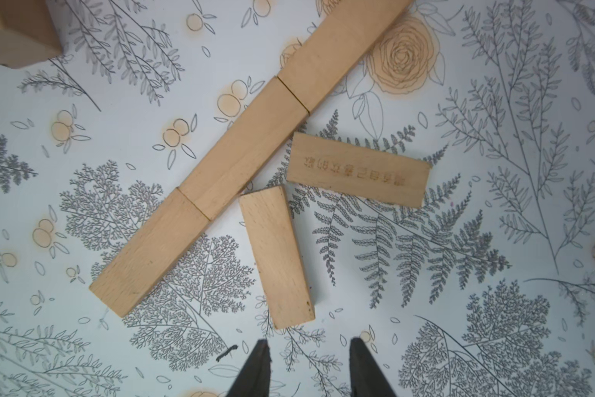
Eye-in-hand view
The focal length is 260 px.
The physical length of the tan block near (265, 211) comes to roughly 75mm.
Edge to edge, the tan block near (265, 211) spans 25mm.
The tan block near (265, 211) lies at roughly 140mm from the camera.
